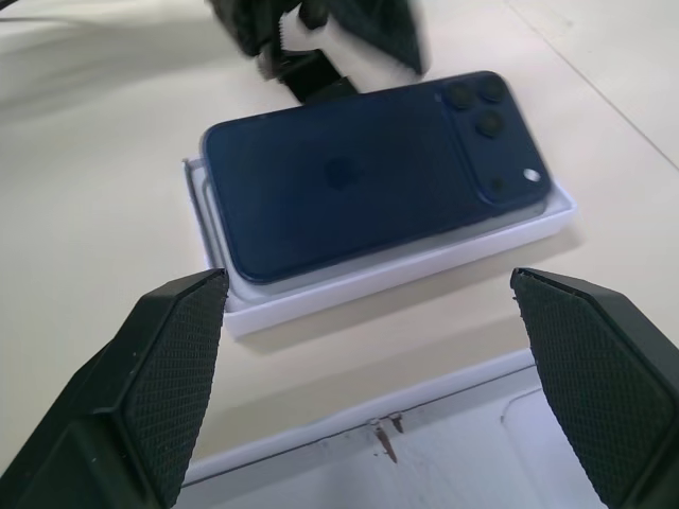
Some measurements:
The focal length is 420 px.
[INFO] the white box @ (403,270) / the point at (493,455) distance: 7.9 centimeters
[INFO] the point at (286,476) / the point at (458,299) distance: 10.1 centimeters
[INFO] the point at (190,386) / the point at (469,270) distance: 14.9 centimeters
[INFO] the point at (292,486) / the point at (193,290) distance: 9.6 centimeters
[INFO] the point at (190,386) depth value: 7.5 centimeters
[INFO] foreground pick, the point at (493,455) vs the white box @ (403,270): The point at (493,455)
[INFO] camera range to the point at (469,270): 19.4 centimeters
